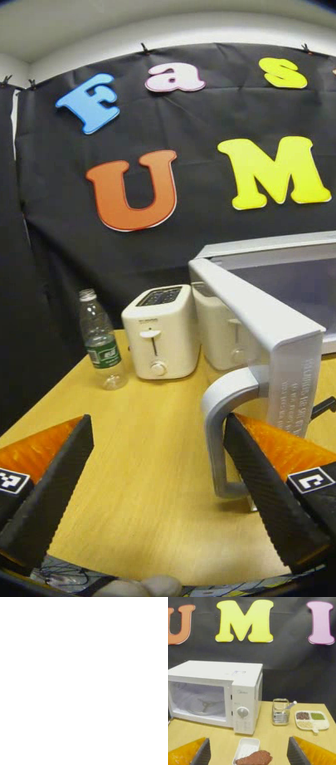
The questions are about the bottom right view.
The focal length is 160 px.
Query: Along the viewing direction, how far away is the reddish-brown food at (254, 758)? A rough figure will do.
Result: I'd estimate 0.39 m.
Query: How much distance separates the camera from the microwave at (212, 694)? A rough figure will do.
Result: 0.79 m, roughly.
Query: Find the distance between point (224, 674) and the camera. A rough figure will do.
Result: Point (224, 674) sits about 0.62 m away.
